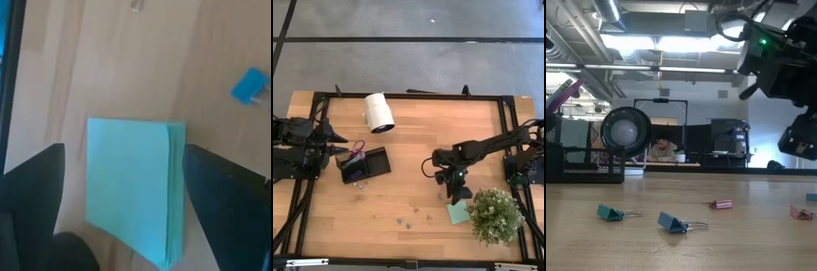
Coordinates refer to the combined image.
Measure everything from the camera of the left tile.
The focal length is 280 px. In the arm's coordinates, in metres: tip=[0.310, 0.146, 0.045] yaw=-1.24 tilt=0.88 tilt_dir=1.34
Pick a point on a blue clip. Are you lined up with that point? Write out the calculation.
Blue clip: pixel (255, 89)
Going straight down, the gripper lands at: (192, 156)
Offset right in the picture ~ 0.033 m
Offset up in the picture ~ 0.032 m
Picture right, in the arm's axes = (cos(yaw), sin(yaw)) = (cos(-1.24), sin(-1.24)) = (0.325, -0.946)
Picture up, in the arm's axes = (-sin(yaw), cos(yaw)) = (0.946, 0.325)
Move = offset right * picture right + offset up * picture up = 0.033 * (0.325, -0.946) + 0.032 * (0.946, 0.325) = (0.041, -0.021) m
New position = tip + move = (0.310, 0.146) + (0.041, -0.021) = (0.351, 0.125) m
Distance to move = sqrt(0.041**2 + (-0.021)**2) = 0.046 m
Lined up (within 0.02 m)? 0.046 >= 0.02, so no
